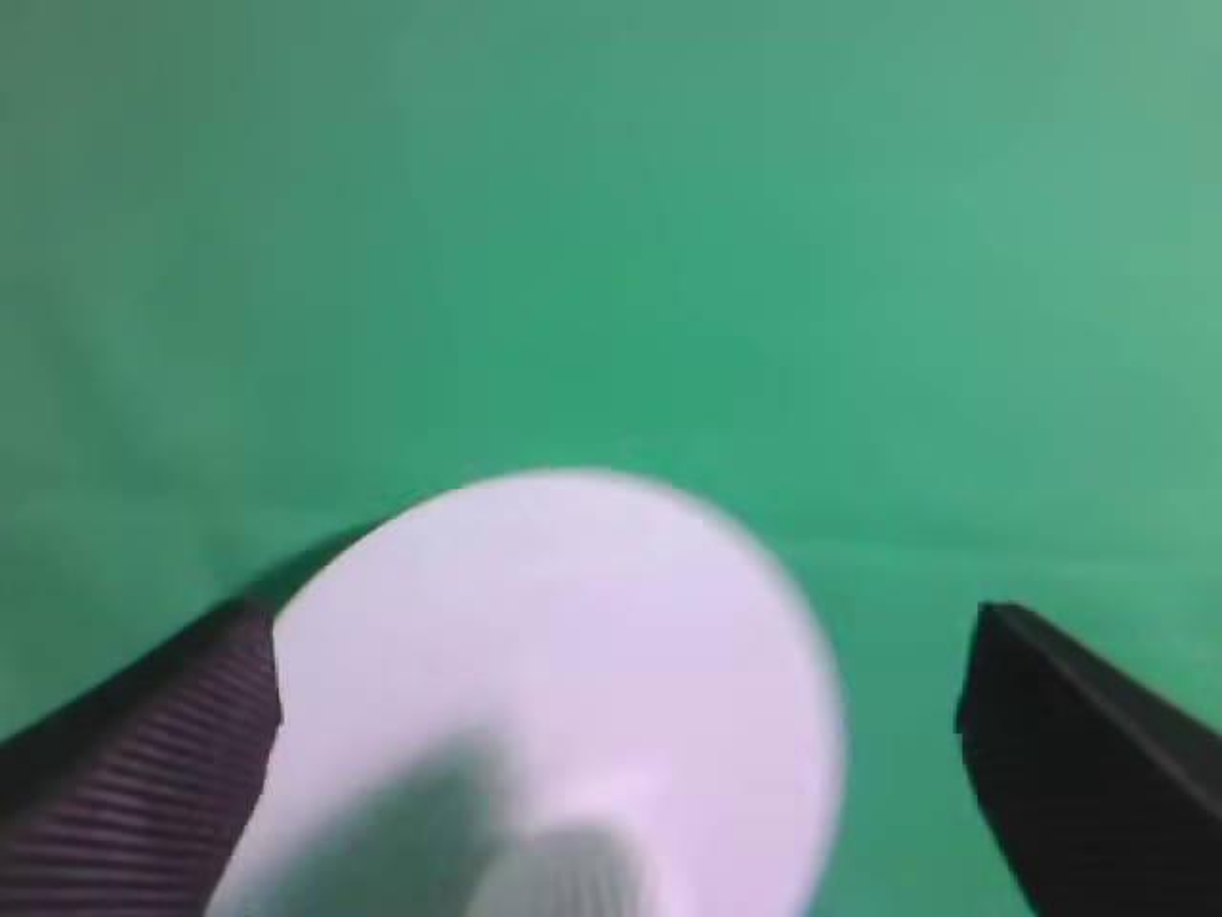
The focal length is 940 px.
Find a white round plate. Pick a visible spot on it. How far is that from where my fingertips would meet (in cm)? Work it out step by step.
Where the fingertips would meet: at (629, 674), depth ≈ 12.0 cm
White round plate: at (583, 619), depth ≈ 17.6 cm
Forward = object depth − fingertip depth = 17.6 − 12.0 = 5.6 cm
Right of the fingertips ≈ -0.8 cm
Down from the fingertips ≈ 0.4 cm
Distance = √(forward² + right² + down²) = √(5.6² + (-0.8)² + 0.4²) = 5.7 cm
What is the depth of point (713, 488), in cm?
18.8
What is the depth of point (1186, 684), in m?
0.193
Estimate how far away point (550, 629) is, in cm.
17.5
